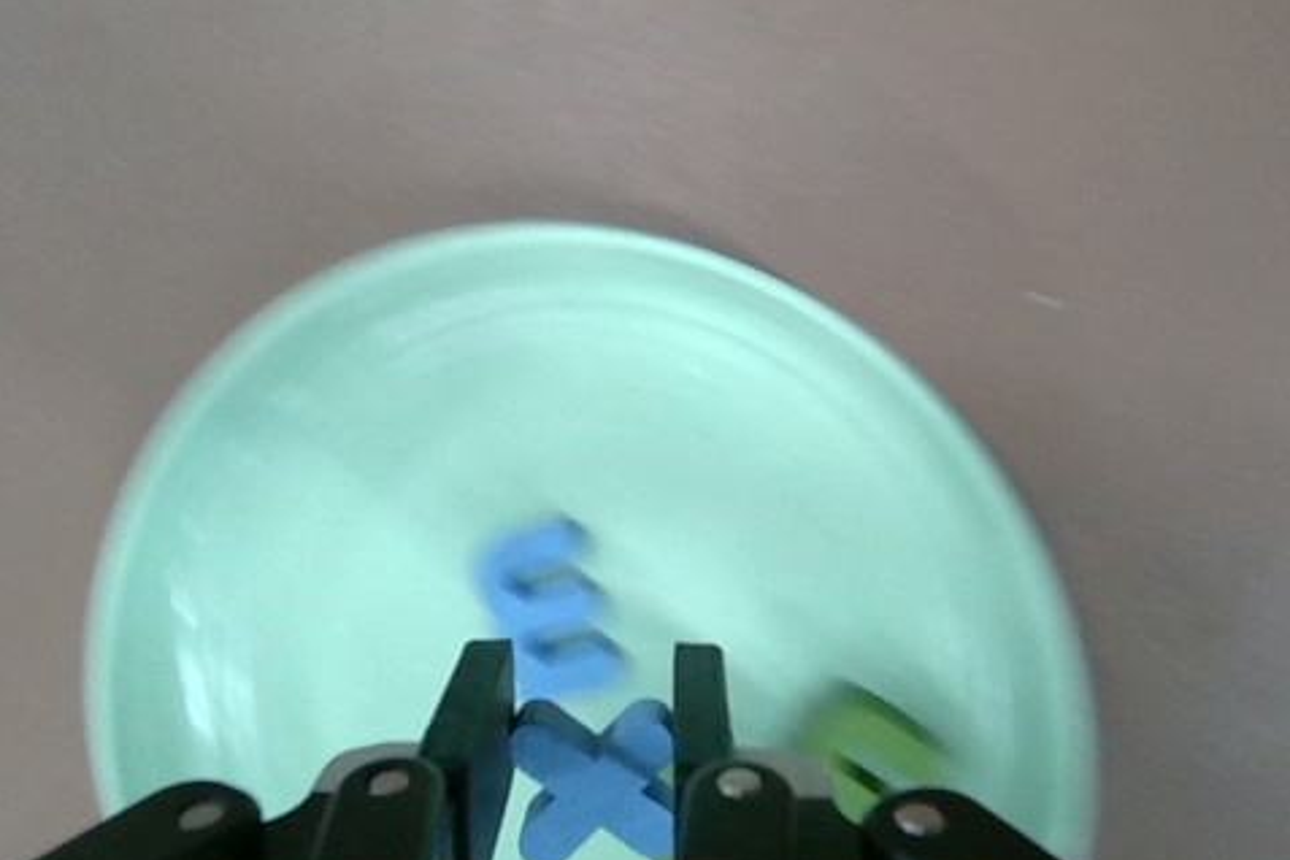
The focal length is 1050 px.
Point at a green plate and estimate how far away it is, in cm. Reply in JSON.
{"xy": [782, 498], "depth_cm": 21.6}
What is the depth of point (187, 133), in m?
0.236
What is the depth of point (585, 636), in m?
0.223
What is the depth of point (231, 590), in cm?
22.8
